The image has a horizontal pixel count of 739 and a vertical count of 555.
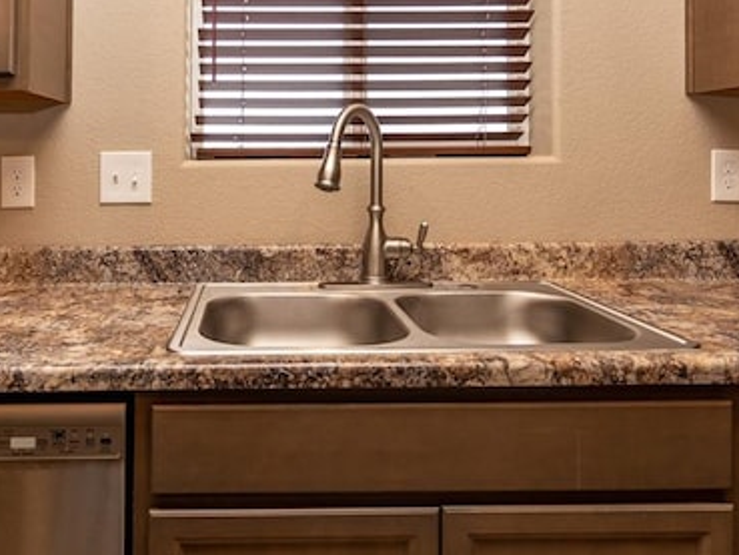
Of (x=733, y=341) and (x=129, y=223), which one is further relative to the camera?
(x=129, y=223)

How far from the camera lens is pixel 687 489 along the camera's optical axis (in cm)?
107

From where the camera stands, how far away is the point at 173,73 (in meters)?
1.76

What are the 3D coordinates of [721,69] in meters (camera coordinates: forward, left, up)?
(1.64, -0.71, 0.42)

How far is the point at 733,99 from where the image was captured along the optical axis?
178 cm

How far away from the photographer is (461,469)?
1.06 m

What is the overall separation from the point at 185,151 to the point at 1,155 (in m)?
0.38

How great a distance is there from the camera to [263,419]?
3.47 feet

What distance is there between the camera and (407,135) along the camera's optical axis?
1.87 meters

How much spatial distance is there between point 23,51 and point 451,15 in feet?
2.96

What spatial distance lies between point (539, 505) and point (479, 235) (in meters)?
0.82

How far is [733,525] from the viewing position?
3.53 feet

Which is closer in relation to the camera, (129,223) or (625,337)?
(625,337)

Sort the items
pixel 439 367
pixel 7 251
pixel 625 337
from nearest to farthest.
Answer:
pixel 439 367 < pixel 625 337 < pixel 7 251

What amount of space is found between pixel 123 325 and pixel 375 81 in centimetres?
86

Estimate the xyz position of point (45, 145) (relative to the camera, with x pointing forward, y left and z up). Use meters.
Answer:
(1.77, 0.68, 0.28)

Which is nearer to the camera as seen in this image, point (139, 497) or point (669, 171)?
point (139, 497)

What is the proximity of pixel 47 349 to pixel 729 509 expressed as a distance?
92 cm

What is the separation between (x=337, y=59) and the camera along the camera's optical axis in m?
1.86

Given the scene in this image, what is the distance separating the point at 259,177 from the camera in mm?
1780

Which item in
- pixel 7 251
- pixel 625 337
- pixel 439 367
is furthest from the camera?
pixel 7 251

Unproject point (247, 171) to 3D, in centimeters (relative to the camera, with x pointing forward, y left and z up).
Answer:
(178, 26, 23)

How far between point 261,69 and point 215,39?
0.12 metres
